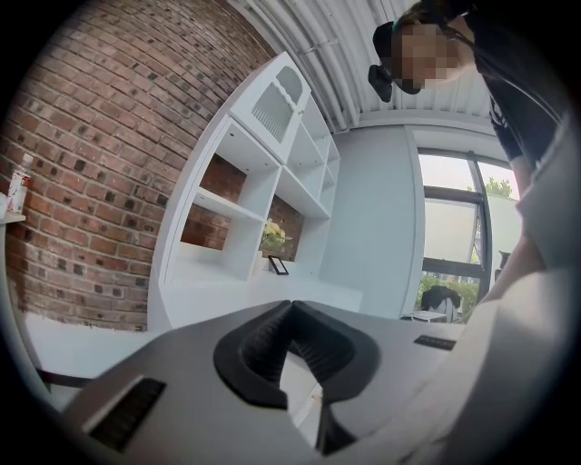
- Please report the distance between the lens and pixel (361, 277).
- 108.6 centimeters
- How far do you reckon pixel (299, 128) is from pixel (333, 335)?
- 85.7 centimeters
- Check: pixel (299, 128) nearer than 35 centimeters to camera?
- no
